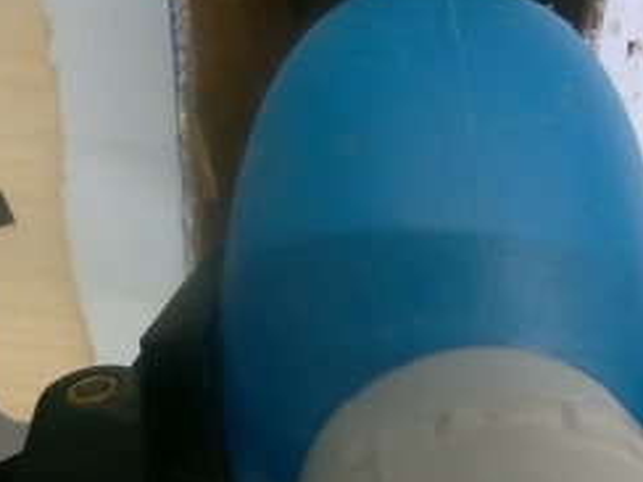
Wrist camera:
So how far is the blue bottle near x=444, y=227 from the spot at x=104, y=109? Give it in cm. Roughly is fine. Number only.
29
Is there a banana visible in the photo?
No, there is not.
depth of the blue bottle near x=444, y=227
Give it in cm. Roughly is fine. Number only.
7
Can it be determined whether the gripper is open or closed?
It cannot be determined with certainty, because only a dark part at the lower left is visible and no pair of fingers can be clearly seen.
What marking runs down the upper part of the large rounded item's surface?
A thin, faint seam line runs down its surface.
